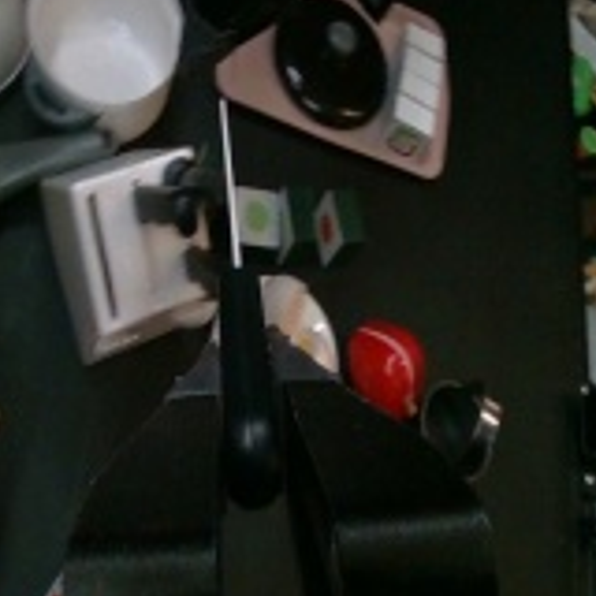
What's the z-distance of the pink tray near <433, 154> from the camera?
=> The depth is 53.0 centimetres.
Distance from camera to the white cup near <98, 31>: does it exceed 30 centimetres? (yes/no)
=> yes
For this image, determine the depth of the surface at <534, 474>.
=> 47.9 centimetres.
